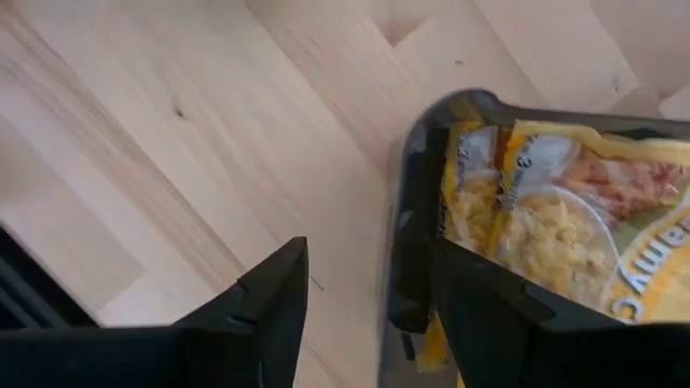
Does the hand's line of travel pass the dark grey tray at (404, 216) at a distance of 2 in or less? yes
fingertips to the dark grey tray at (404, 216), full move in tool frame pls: right: 0.9 in, down: 0.9 in, forward: 3.2 in
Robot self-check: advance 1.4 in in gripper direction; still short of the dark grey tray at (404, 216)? yes
